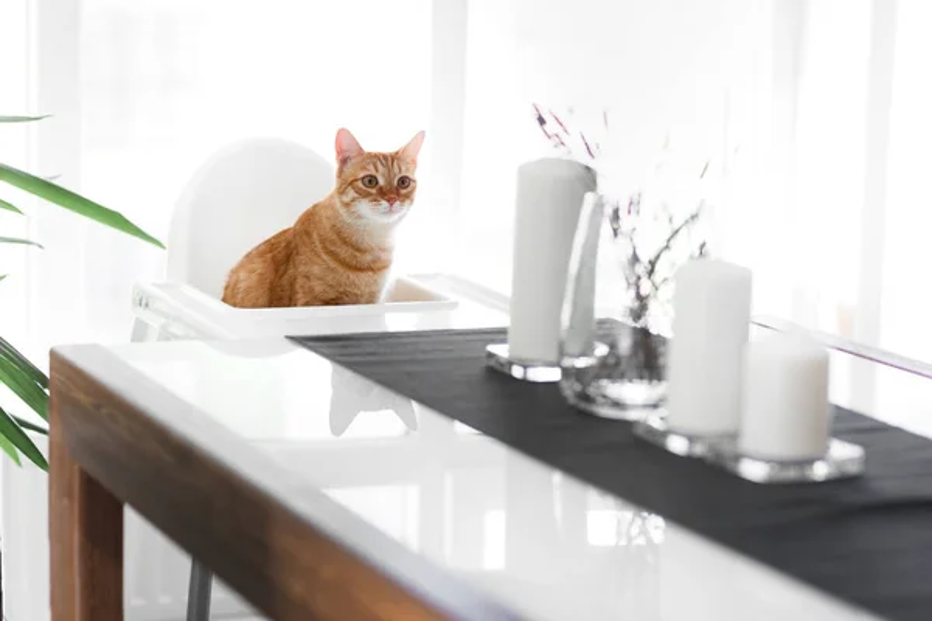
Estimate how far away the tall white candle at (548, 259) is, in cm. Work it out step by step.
Opposite edges: (558, 158), (545, 362)
Real size ~ 20.8 cm
Size in pixels = sqrt((558 - 545)**2 + (362 - 158)**2) = 204 px
Focal length ~ 2340 px
Depth = focal length * real size / size in pixels = 2340 * 20.8 / 204 = 238.6 cm
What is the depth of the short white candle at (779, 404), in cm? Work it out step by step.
Opposite edges: (785, 332), (785, 461)
Real size ~ 11.1 cm
Size in pixels = 461 - 332 = 129 px
Depth = focal length * real size / size in pixels = 2340 * 11.1 / 129 = 201.3 cm
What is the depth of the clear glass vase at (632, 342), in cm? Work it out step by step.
Opposite edges: (621, 206), (581, 410)
Real size ~ 19.5 cm
Size in pixels = sqrt((621 - 581)**2 + (410 - 206)**2) = 208 px
Depth = focal length * real size / size in pixels = 2340 * 19.5 / 208 = 219.4 cm
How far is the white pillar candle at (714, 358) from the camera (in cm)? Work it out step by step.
Opposite edges: (716, 260), (699, 434)
Real size ~ 15.6 cm
Size in pixels = sqrt((716 - 699)**2 + (434 - 260)**2) = 175 px
Depth = focal length * real size / size in pixels = 2340 * 15.6 / 175 = 208.6 cm
